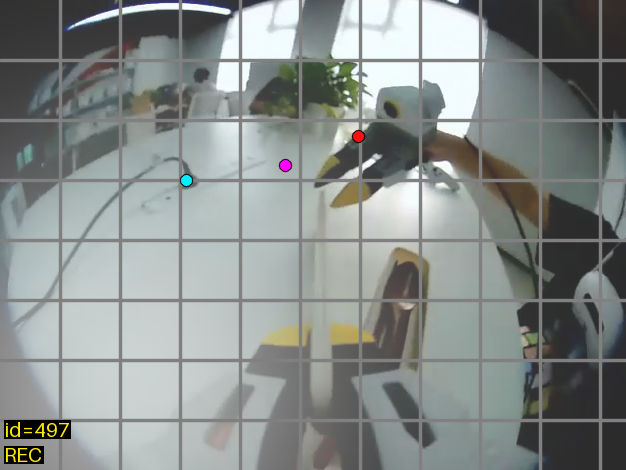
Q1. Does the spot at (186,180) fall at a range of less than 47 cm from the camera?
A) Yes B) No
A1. A)

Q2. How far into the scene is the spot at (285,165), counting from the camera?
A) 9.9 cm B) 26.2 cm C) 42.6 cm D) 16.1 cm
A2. C)

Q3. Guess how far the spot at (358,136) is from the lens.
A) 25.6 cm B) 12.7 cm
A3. A)

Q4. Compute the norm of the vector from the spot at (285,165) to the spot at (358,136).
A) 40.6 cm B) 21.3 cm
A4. B)

